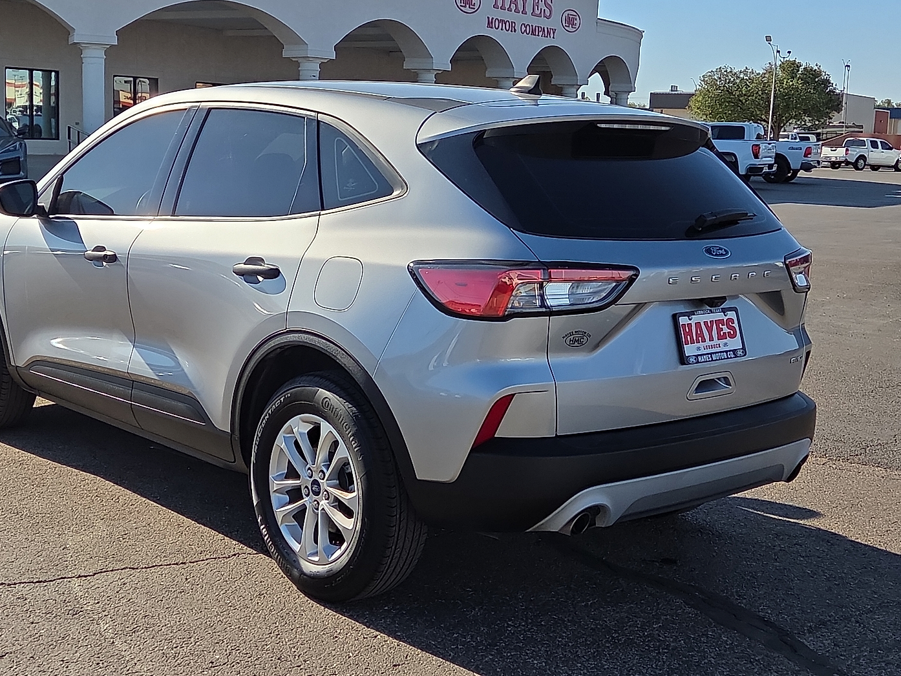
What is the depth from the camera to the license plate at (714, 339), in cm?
378.6
